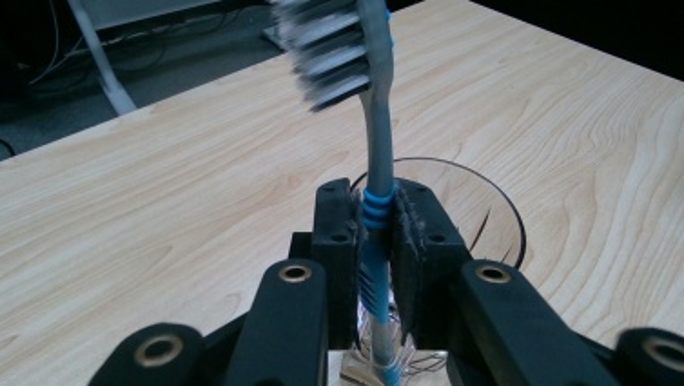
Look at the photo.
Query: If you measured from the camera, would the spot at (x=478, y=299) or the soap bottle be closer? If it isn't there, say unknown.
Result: unknown
Query: Need depth of the spot at (x=185, y=106) from the camera. Report lengths in mm.
Result: About 386 millimeters
Query: What distance is there between the spot at (x=634, y=385) and the spot at (x=242, y=354), in mm?
Result: About 54 millimeters
Query: Does the photo show a toothbrush?
Result: Yes
